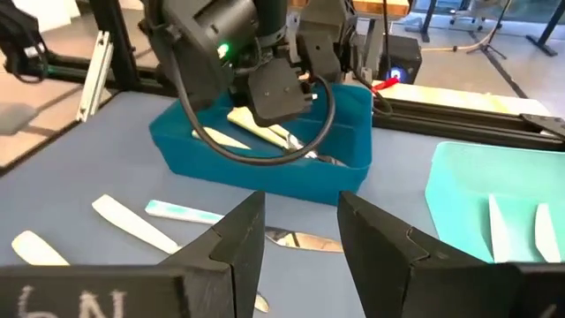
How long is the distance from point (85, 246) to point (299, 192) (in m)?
0.230

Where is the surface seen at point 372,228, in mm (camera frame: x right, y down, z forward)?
(25, 19, 78)

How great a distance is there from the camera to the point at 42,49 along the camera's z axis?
56.4 centimetres

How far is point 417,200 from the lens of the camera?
0.345 m

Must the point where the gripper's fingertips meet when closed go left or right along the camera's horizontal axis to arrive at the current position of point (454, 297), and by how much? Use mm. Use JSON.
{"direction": "right", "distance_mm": 20}

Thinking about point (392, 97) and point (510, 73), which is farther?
point (510, 73)

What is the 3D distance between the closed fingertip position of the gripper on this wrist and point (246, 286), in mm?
44

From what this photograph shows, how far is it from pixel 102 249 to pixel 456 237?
360 millimetres

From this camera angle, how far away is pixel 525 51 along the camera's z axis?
3.049 metres

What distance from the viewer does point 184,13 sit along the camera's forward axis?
0.182 metres

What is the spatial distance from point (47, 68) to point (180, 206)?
0.487 m

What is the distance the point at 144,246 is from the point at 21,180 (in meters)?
0.208

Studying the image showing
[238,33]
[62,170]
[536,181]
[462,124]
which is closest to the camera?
[238,33]

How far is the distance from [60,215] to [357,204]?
0.353 metres

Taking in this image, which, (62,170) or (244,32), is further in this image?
(62,170)

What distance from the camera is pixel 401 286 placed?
0.065 meters

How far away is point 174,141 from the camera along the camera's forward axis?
337mm

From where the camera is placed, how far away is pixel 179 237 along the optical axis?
11.75 inches

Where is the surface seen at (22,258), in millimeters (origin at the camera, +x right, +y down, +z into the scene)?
(-248, 97, 273)

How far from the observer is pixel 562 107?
2.106 m

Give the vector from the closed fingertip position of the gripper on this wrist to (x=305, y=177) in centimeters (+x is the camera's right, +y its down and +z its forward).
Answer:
(1.7, 0.3, 20.6)

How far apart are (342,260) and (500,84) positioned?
285.7 centimetres

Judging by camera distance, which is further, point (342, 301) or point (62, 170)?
point (62, 170)

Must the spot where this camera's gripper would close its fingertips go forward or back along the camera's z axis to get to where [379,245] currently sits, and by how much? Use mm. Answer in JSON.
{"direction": "back", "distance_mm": 34}

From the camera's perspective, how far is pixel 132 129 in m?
0.451

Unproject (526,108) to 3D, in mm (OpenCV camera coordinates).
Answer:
(449, -91, 519)

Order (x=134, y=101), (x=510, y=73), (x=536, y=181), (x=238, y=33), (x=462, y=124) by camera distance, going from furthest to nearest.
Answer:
(x=510, y=73) > (x=134, y=101) > (x=462, y=124) > (x=536, y=181) > (x=238, y=33)
